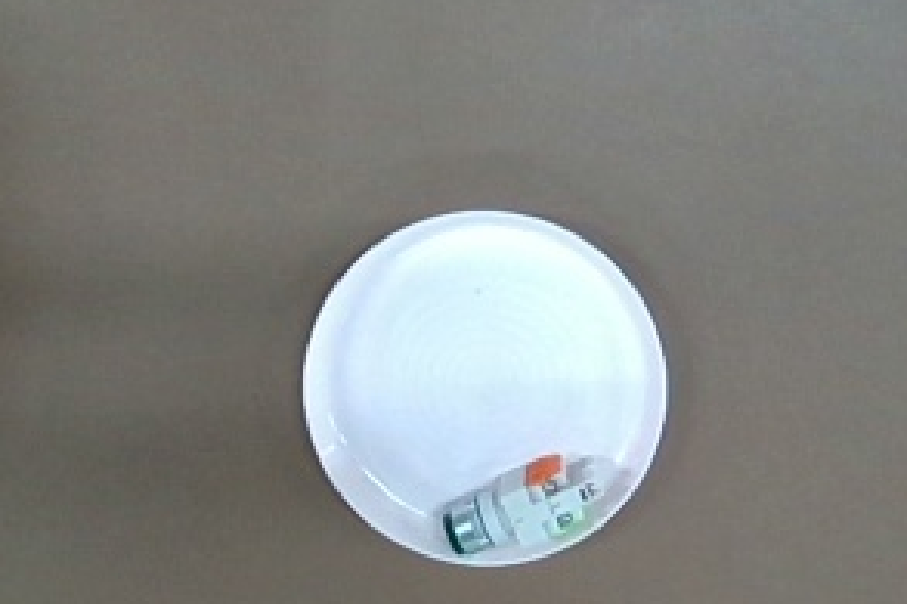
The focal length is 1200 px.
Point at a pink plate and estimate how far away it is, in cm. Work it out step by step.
Location: (475, 345)
Endpoints: (304, 388), (667, 388)
Size in the image = 667 - 304 = 363 px
Real size ≈ 18.5 cm
Depth = focal length * real size / size in the image = 1200 * 18.5 / 363 = 61.2 cm
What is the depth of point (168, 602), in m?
0.645
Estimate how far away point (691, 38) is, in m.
0.598
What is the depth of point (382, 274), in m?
0.611
